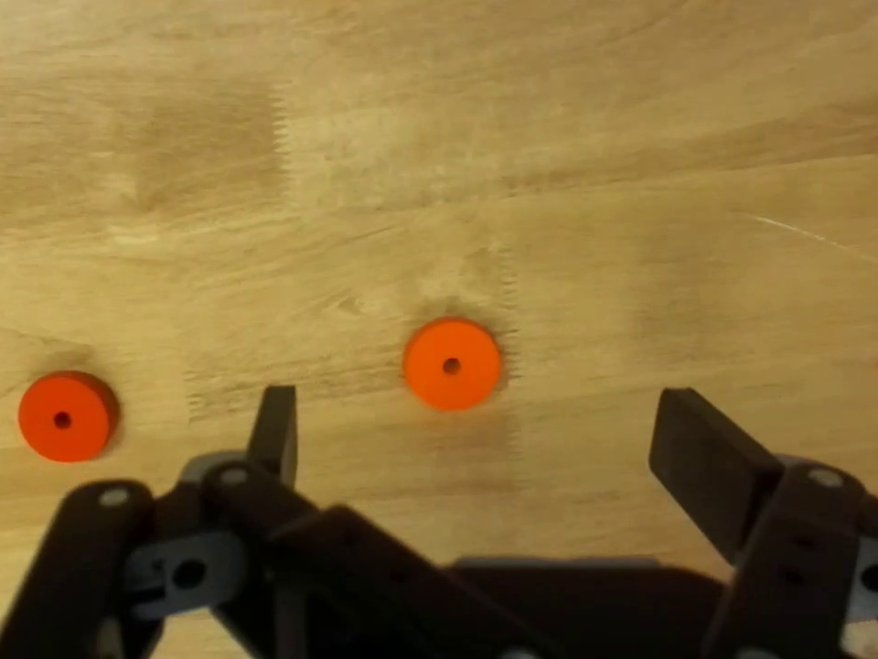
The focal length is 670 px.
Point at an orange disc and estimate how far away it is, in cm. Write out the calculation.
Location: (453, 353)
Opposite edges: (403, 364), (500, 364)
Span in pixels = 500 - 403 = 97 px
True span ≈ 3.8 cm
Distance from the camera = focal length · true span / span in pixels = 670 · 3.8 / 97 = 26.2 cm
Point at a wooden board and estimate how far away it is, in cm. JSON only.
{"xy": [168, 195], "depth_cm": 26.0}
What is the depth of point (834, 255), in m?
0.262
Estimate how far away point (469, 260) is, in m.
0.263
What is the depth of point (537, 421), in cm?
27.5
